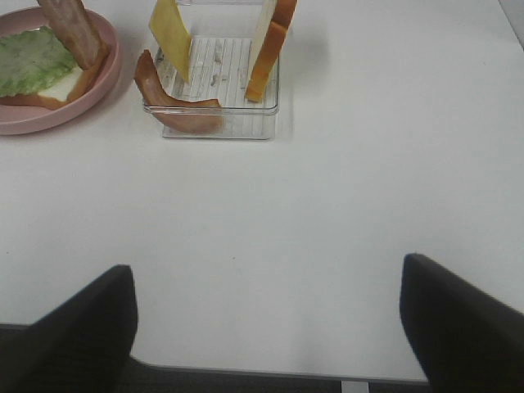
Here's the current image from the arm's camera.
Which way would a fan aimed from the top bread slice near (279, 18) at the cheese near (166, 24) push the air, right or left as seen by the camera? -> left
Which side of the frame, left or right, is free of the cheese near (166, 24)? -> right
